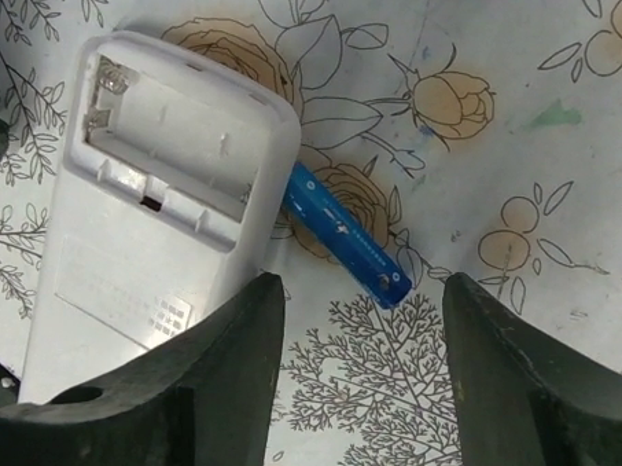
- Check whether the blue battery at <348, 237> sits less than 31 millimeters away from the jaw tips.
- Yes.
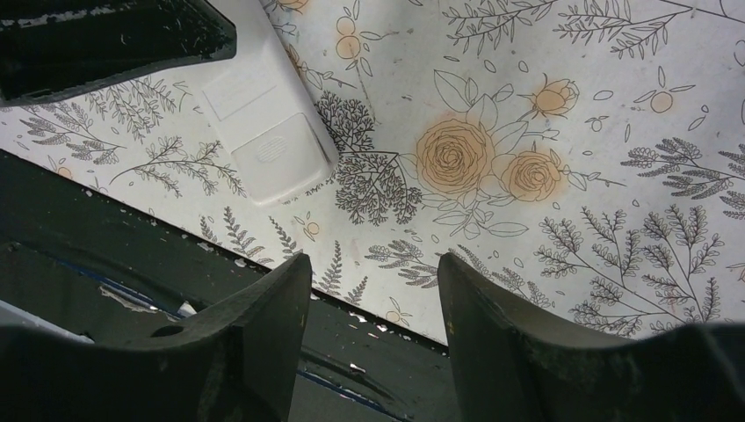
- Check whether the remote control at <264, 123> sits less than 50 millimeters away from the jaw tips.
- No.
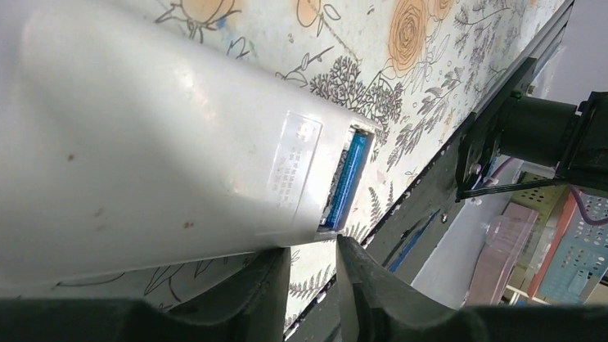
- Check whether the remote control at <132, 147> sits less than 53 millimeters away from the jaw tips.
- No.
